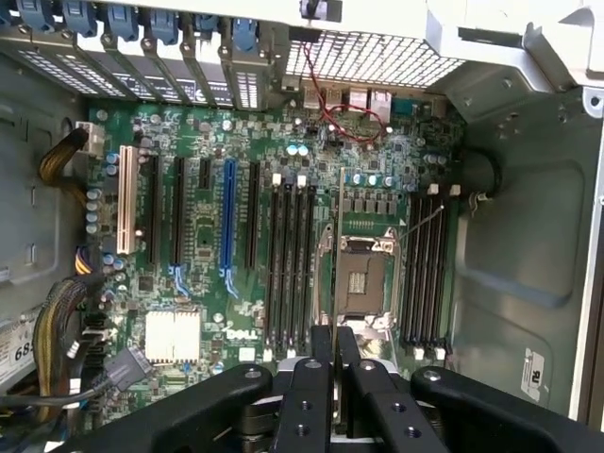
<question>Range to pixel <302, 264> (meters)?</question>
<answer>0.329</answer>
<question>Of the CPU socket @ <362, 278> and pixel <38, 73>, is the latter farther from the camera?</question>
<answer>no</answer>
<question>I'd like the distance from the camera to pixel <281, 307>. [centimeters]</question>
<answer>32.9</answer>
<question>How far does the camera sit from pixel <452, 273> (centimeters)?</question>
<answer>34.8</answer>
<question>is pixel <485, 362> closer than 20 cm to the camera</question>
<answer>no</answer>
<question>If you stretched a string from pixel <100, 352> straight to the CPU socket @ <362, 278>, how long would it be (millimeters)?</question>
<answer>235</answer>
